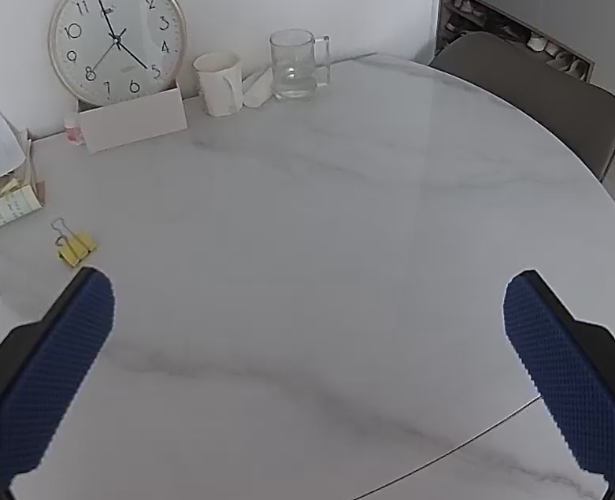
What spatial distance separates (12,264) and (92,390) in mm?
255

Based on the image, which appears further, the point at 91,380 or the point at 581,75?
the point at 581,75

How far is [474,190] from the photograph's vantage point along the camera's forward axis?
691 millimetres

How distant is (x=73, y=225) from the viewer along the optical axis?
66.2 centimetres

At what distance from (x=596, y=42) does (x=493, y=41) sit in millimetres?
1287

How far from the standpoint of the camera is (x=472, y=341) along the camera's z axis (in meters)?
0.528

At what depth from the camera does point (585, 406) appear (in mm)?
77

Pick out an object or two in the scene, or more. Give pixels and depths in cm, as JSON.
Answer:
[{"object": "crumpled white tissue", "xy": [257, 89], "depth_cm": 85.5}, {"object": "round marble table", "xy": [317, 233], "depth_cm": 64.7}, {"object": "grey chair", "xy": [535, 98], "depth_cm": 81.7}, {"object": "wall clock", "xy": [119, 34], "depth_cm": 71.8}]

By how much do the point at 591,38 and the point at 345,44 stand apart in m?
1.477

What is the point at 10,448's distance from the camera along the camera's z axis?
0.069 m

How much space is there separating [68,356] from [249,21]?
877 millimetres

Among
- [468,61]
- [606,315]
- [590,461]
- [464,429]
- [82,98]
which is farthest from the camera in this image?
[468,61]

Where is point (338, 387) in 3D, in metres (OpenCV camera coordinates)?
(0.033, 0.147, 0.501)

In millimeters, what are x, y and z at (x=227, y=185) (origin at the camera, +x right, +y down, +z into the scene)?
(-120, -95, 717)

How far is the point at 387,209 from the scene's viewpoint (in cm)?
67.4

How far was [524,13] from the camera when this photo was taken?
203.4cm

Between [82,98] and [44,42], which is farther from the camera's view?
[82,98]

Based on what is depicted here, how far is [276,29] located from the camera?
34.61 inches
